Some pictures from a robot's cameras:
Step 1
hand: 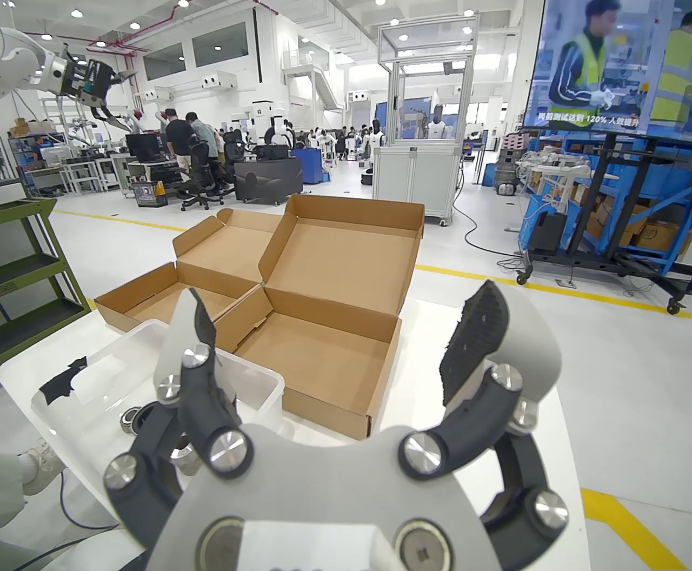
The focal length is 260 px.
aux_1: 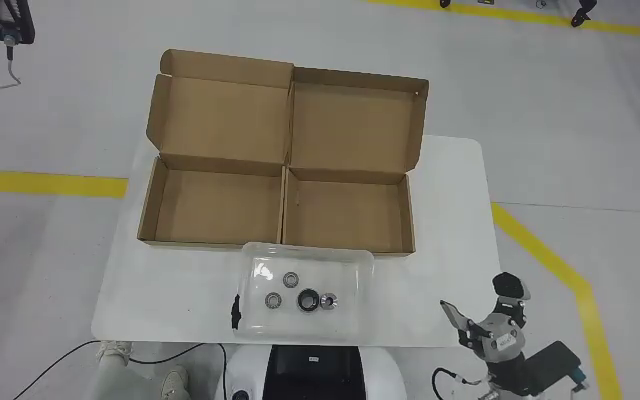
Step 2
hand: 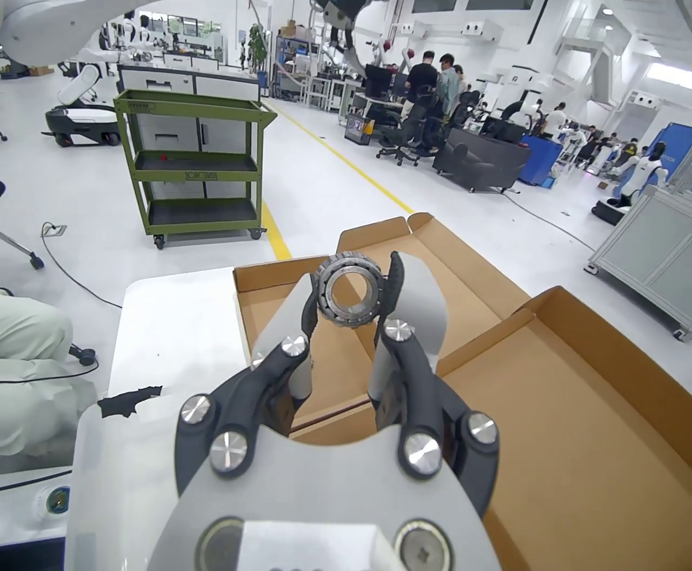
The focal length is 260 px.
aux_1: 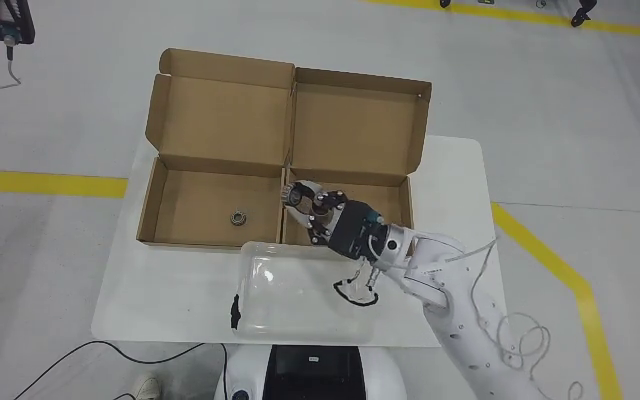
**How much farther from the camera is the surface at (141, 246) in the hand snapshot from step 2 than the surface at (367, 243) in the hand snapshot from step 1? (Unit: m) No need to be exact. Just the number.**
0.9

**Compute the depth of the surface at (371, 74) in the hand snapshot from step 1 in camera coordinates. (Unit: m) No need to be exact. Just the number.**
5.9

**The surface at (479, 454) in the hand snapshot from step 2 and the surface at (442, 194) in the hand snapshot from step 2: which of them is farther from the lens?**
surface at (442, 194) in the hand snapshot from step 2

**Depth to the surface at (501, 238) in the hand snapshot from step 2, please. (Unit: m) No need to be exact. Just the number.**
2.4

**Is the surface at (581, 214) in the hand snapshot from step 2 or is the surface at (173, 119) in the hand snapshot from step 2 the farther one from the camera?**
surface at (581, 214) in the hand snapshot from step 2

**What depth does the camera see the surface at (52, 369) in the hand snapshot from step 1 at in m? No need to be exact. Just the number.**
0.5

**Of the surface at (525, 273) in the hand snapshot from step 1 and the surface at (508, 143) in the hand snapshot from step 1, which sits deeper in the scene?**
surface at (508, 143) in the hand snapshot from step 1

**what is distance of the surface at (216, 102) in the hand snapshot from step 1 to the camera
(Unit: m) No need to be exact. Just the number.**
5.7

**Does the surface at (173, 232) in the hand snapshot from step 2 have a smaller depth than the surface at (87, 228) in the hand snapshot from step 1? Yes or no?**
yes

